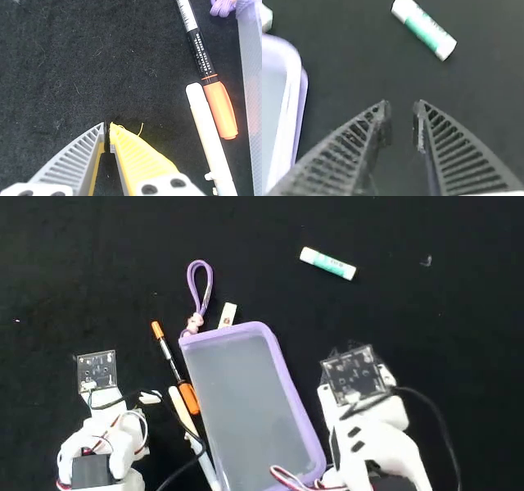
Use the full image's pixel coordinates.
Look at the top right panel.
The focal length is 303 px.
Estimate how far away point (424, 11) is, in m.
0.350
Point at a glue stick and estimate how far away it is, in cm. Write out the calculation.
Position in the image: (423, 25)
Edge pixels: (415, 34), (431, 18)
Span in the image = √((431 − 415)² + (34 − 18)²) = 23 px
True span ≈ 2.4 cm
Depth = focal length × true span / span in the image = 303 × 2.4 / 23 = 31.6 cm
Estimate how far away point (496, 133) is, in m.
0.294
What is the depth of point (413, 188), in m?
0.238
